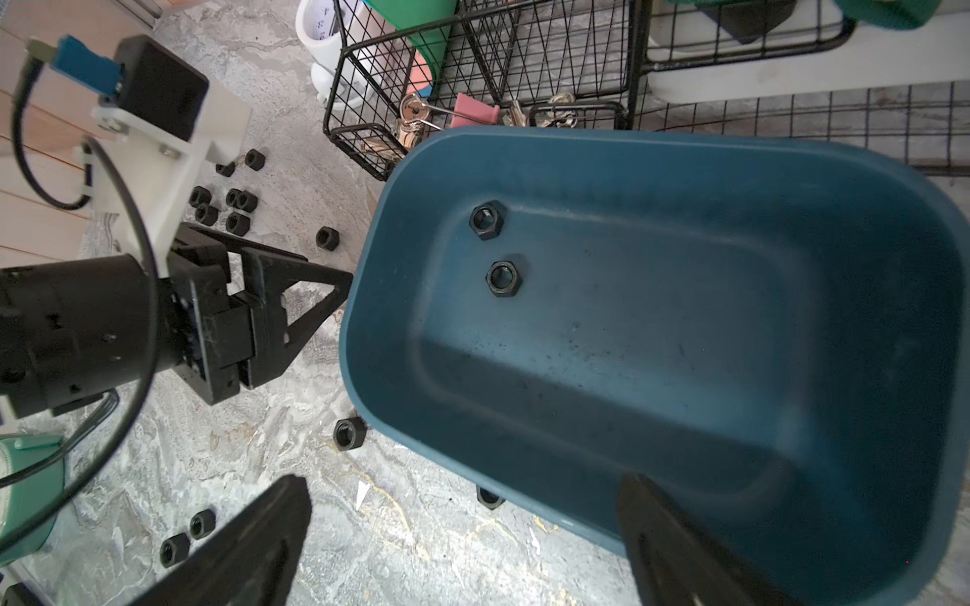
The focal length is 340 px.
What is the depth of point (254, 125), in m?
0.39
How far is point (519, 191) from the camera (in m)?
0.23
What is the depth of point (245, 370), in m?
0.17
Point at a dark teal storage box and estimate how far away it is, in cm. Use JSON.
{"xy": [725, 342], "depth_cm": 18.4}
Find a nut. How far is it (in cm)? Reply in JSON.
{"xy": [503, 279], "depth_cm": 23.3}
